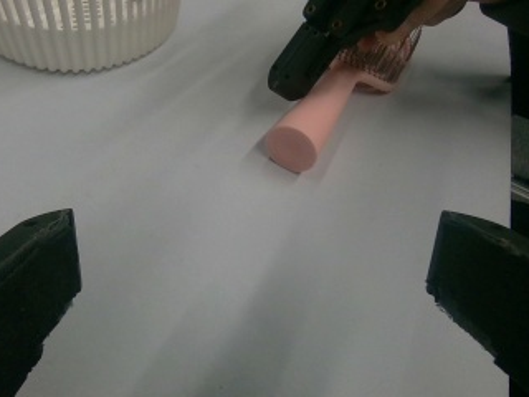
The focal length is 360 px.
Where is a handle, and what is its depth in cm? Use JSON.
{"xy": [298, 136], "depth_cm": 19.5}
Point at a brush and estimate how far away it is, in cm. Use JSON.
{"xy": [364, 68], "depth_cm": 25.1}
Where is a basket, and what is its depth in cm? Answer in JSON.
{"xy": [57, 35], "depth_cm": 20.8}
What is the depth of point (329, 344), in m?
0.152
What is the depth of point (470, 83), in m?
0.315
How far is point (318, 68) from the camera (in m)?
0.206
